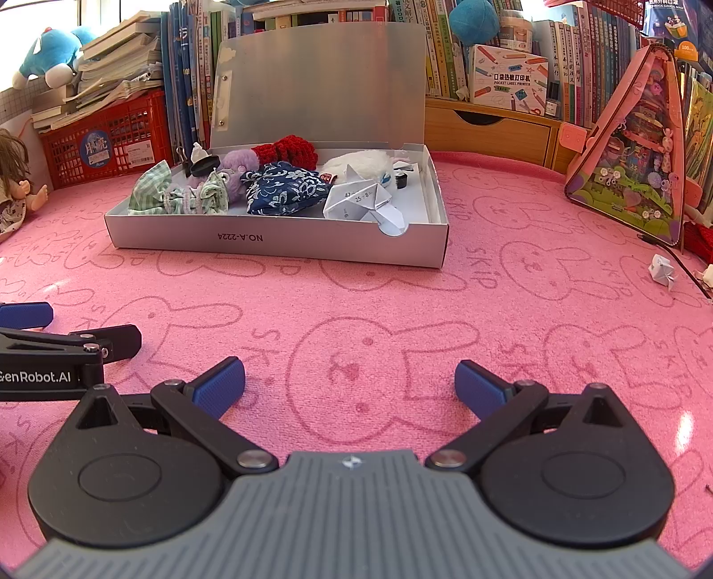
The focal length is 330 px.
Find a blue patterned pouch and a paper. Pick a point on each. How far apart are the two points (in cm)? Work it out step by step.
Blue patterned pouch: pixel (280, 188), depth ≈ 27.0 cm
Paper: pixel (360, 197), depth ≈ 25.2 cm
Offset across the image ≈ 6.8 cm
Depth offset = 27.0 − 25.2 = 1.8 cm
Straight-line distance = √(offset across the image² + depth offset²) = √(6.8² + 1.8²) = 7.0 cm
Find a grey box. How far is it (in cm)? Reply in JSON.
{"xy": [345, 87], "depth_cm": 40.2}
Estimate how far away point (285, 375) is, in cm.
15.7
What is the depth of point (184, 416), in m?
0.069
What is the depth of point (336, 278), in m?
0.221
